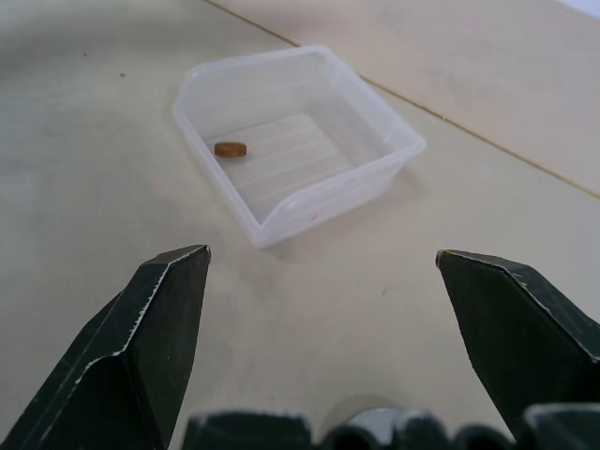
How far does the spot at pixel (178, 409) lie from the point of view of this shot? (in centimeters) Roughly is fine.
about 7 cm
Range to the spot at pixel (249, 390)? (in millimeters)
about 167 mm
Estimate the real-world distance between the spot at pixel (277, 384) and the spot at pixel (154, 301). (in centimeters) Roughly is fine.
about 12 cm
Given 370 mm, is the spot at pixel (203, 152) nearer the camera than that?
yes
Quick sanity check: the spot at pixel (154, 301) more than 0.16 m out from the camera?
no
